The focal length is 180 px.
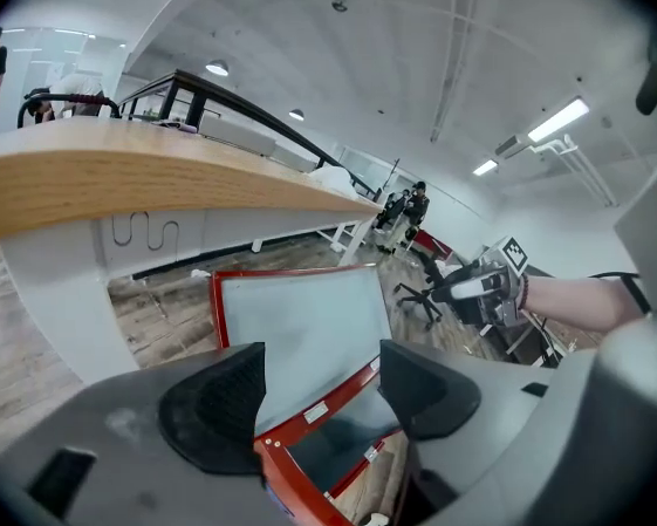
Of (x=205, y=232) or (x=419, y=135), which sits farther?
(x=419, y=135)

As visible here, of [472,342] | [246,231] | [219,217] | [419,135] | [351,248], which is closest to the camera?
[219,217]

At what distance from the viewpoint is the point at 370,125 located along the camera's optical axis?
4.57m

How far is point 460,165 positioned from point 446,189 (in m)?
0.86

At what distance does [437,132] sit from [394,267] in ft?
13.37

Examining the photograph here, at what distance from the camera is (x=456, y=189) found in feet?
14.52

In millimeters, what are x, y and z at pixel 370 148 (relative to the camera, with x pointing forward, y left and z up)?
(4827, -1337, 3555)

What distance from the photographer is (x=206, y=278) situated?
92.8cm

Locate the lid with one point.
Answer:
(299,333)

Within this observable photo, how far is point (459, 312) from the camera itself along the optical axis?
0.961 ft

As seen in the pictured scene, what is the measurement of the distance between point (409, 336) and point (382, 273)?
3.648 feet

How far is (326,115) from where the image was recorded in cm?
478.3

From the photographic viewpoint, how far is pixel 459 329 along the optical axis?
1.99 m

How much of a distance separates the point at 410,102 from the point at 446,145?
1812 mm

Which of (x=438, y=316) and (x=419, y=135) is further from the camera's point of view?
(x=419, y=135)

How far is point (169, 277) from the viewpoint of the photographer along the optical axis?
778mm

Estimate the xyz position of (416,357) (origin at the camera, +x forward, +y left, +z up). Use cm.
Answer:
(6.7, -3.8, -4.1)

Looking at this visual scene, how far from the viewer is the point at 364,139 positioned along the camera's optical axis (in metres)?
4.78
